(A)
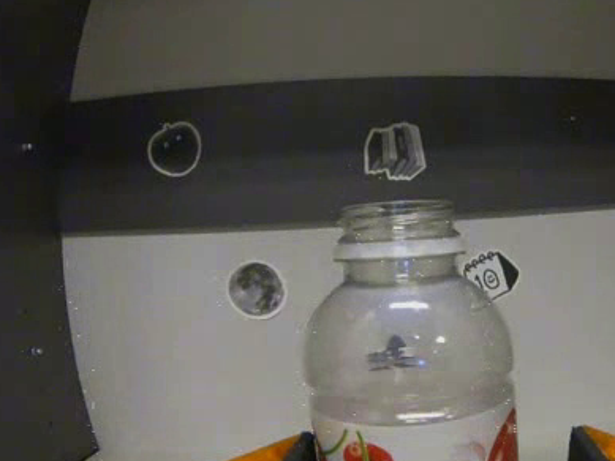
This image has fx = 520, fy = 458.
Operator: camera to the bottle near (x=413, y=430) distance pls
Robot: The bottle near (x=413, y=430) sits about 0.110 metres away.
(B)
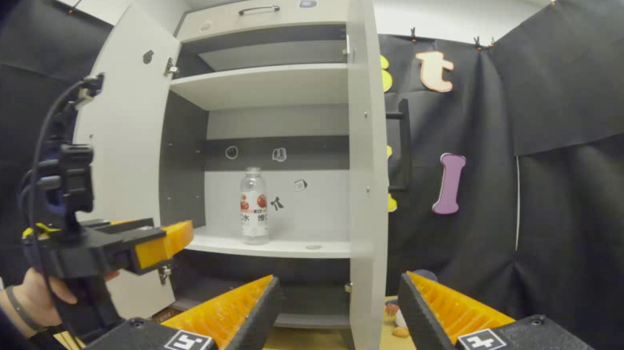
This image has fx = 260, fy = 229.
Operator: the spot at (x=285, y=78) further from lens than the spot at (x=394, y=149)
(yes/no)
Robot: No.
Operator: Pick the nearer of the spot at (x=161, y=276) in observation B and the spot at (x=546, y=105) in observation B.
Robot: It looks like the spot at (x=161, y=276) in observation B is nearer.
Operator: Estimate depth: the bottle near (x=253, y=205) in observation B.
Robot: The bottle near (x=253, y=205) in observation B sits about 0.593 metres away.
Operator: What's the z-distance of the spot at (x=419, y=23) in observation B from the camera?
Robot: The camera is 1.095 metres from the spot at (x=419, y=23) in observation B.
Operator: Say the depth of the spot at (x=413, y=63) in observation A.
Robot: 0.323 metres.
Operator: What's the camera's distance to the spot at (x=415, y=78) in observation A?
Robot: Looks like 0.321 metres.
